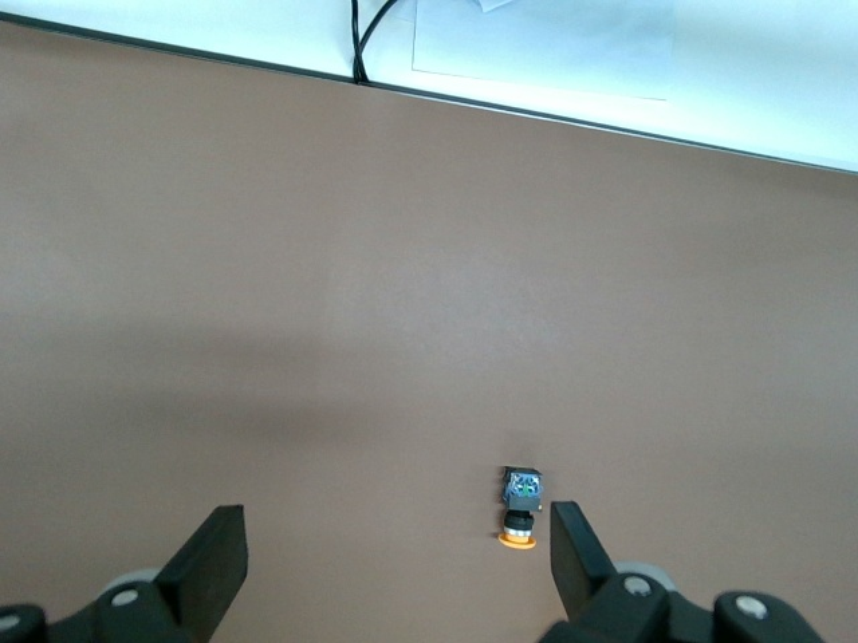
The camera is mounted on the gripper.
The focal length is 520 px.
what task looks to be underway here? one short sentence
The gripper seems to be lining up to pick up a small part from the brown surface.

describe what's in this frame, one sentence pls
A plain brown surface seen from above with a small grey, black and yellow-orange component lying near two black gripper fingers, and a bright white area with black cables along the top edge.

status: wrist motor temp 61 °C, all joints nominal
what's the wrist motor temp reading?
61 °C

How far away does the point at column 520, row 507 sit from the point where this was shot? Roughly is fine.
Around 53 cm.

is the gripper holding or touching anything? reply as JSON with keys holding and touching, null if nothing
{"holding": null, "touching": null}

